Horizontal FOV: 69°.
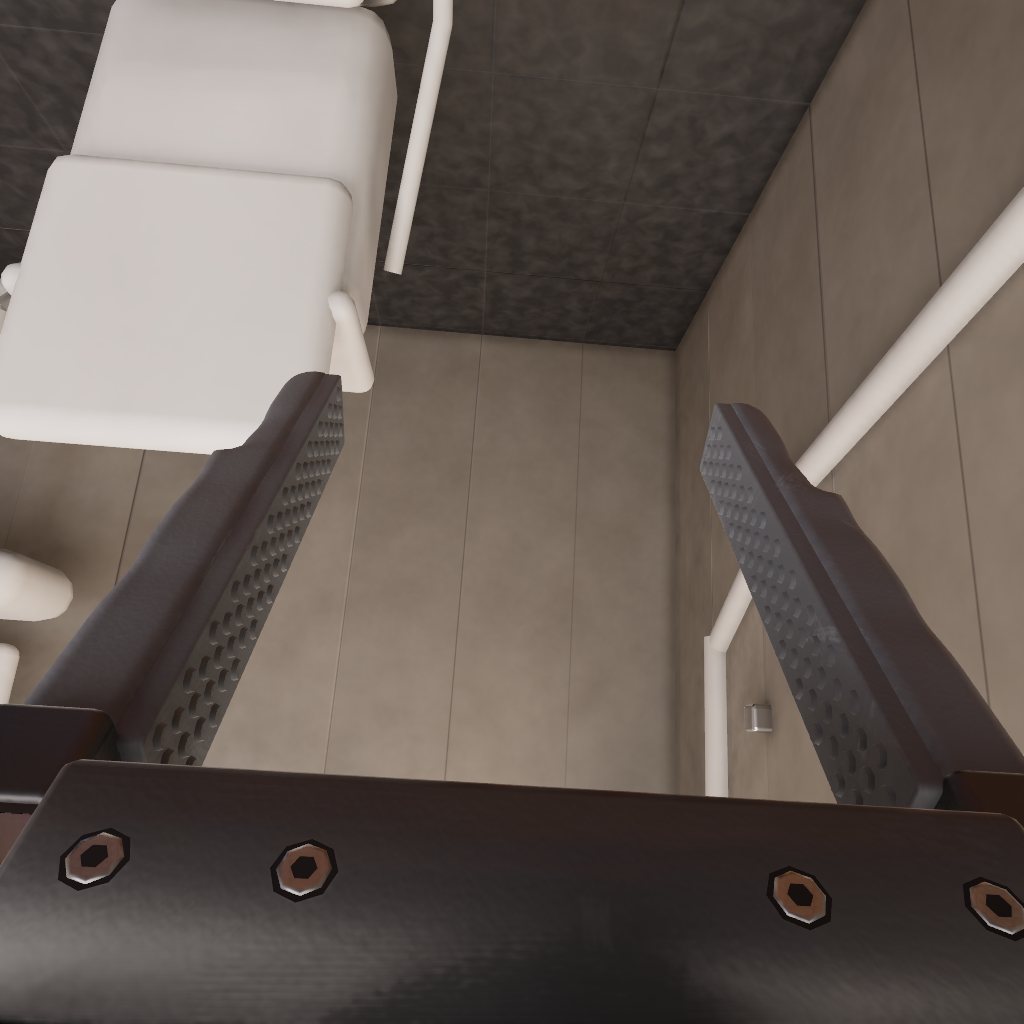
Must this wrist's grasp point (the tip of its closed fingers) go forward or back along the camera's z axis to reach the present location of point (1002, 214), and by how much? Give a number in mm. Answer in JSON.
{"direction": "forward", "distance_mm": 602}

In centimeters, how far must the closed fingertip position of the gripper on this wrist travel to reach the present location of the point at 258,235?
80.6

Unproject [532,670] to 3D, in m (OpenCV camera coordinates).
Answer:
(0.054, 0.414, 1.958)

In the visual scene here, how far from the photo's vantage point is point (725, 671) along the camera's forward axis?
1582 mm

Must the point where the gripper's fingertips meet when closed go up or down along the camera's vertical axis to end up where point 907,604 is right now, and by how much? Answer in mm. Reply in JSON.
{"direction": "down", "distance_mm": 33}

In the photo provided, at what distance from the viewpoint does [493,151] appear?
152.3 centimetres

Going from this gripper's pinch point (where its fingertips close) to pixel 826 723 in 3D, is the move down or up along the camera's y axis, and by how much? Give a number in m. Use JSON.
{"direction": "down", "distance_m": 0.048}

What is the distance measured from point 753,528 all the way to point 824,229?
131.5cm

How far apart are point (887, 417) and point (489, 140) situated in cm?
95.6

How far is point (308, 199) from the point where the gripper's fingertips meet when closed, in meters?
0.823

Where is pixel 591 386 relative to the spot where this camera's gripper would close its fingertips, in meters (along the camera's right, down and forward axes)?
(0.230, -0.348, 2.031)

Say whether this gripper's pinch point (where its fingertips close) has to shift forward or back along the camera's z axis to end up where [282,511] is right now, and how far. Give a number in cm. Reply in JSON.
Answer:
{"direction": "back", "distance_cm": 4.4}

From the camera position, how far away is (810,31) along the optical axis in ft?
4.024

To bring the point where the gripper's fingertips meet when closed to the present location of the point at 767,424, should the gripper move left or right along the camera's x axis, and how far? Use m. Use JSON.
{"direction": "right", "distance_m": 0.050}

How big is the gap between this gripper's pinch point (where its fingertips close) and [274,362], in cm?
71.2

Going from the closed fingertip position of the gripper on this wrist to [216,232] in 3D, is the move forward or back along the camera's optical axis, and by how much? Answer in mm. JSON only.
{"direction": "forward", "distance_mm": 688}

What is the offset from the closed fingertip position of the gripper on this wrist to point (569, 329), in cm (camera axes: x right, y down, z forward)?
(16.3, -50.7, 199.9)

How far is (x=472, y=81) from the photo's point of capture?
1.363m

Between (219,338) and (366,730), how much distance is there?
1306 millimetres

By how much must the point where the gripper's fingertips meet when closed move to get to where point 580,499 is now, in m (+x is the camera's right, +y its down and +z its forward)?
(0.188, -0.015, 1.931)
